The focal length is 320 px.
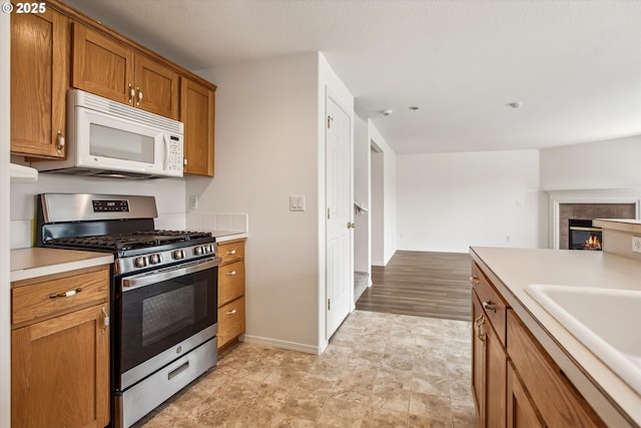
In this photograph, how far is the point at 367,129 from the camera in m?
4.35

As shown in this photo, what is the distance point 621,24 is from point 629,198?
543cm

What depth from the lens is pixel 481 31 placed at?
2.13 metres

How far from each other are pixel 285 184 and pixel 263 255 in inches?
23.0

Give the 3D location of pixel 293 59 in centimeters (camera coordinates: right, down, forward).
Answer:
(-20, -117, 242)

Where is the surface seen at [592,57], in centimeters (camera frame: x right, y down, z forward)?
(217, -125, 254)

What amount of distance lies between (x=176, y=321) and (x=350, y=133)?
226cm

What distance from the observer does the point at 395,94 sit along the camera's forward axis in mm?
3400

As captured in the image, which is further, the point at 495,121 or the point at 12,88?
the point at 495,121

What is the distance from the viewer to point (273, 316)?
2.49 m

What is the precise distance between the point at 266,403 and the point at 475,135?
5326 mm

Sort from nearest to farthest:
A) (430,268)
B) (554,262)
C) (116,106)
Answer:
(554,262) → (116,106) → (430,268)

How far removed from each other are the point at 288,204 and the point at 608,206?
6828 mm

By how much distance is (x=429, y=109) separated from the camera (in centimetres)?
396

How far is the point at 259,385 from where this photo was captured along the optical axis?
196cm

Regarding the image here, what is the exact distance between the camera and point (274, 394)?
1.87 meters

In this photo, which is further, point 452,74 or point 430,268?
point 430,268

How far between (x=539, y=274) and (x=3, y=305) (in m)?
1.67

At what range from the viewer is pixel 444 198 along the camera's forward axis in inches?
293

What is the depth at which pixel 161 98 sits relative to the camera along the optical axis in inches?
86.4

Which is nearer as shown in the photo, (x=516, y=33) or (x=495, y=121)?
(x=516, y=33)

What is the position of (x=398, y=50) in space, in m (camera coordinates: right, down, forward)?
(0.59, -1.24, 2.41)

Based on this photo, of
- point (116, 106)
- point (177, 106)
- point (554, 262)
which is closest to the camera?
point (554, 262)
